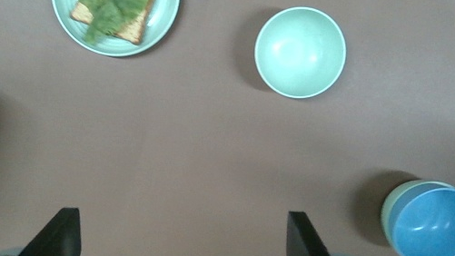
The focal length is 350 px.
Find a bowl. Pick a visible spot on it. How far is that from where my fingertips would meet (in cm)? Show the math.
Where the fingertips would meet: pixel (184, 230), depth: about 16.4 cm
Bowl: pixel (301, 48), depth: about 56.6 cm
Forward = object depth - fingertip depth = 56.6 - 16.4 = 40.2 cm
Right of the fingertips: about 16.3 cm
Down from the fingertips: about -14.1 cm
Straight-line distance = sqrt(forward^2 + right^2 + down^2) = sqrt(40.2^2 + 16.3^2 + (-14.1)^2) = 45.6 cm
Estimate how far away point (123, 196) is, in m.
0.598
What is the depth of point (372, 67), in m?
0.579
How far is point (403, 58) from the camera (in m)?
0.577
